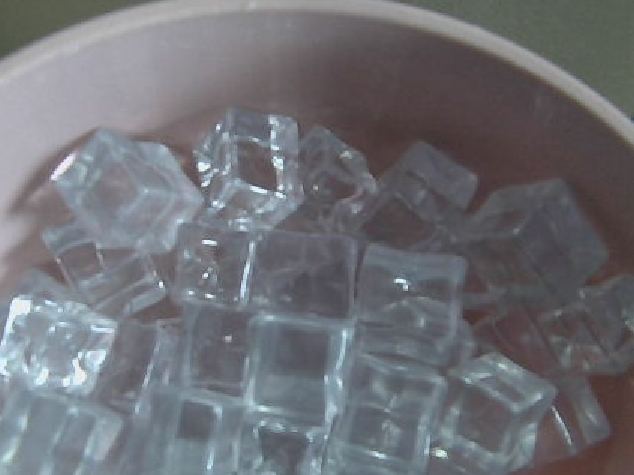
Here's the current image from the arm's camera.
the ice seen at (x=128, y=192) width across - 3.0 centimetres
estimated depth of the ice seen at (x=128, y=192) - 16.3 centimetres
